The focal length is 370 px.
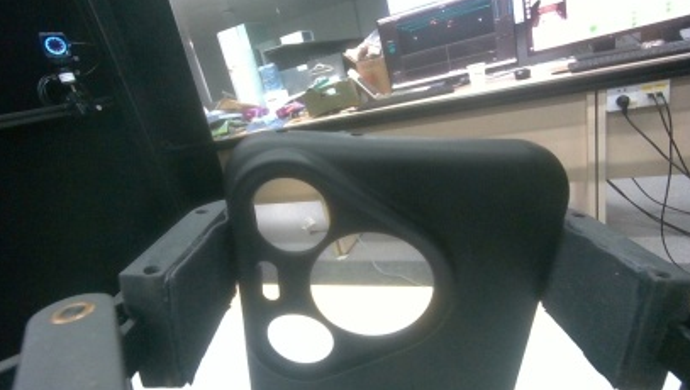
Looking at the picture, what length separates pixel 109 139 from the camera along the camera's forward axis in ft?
4.49

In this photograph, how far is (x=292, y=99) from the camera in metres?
2.06

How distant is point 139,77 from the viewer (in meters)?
1.37

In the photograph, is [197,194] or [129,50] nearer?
[129,50]

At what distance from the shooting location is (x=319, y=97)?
1764 millimetres

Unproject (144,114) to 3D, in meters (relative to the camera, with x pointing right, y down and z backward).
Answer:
(-0.756, -0.305, -1.394)

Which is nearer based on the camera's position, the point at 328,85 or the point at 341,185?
the point at 341,185

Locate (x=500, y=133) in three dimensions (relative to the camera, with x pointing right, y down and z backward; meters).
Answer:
(0.630, -0.250, -1.475)

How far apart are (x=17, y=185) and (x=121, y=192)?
0.32m

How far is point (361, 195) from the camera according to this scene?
0.08 metres

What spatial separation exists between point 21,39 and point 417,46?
58.30 inches

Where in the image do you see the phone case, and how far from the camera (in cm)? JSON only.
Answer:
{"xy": [463, 270], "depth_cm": 8.3}

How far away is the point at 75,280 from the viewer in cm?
123.5

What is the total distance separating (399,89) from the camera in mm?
1834

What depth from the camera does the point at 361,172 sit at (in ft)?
0.26

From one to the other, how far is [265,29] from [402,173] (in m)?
4.41

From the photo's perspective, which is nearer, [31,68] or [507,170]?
[507,170]

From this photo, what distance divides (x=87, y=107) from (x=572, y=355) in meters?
1.50
